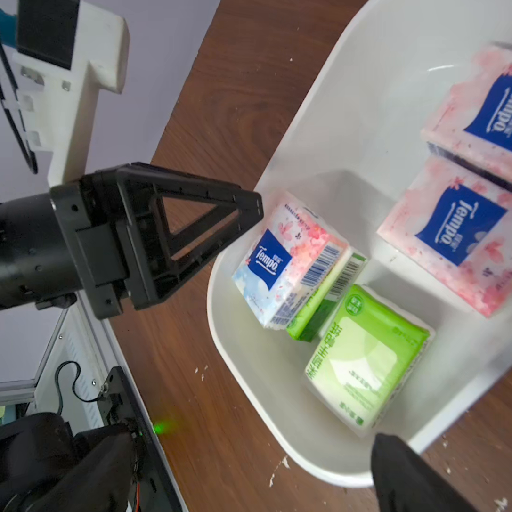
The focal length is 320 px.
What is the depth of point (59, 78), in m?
0.149
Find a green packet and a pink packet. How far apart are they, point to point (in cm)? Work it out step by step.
Green packet: pixel (376, 339), depth ≈ 18.9 cm
Pink packet: pixel (473, 233), depth ≈ 16.3 cm
Gap in the image plane ≈ 6.8 cm
Depth gap = 18.9 − 16.3 = 2.6 cm
Distance = √(gap in the image plane² + depth gap²) = √(6.8² + 2.6²) = 7.3 cm
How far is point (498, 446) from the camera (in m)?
0.171
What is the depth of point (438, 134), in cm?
17.9
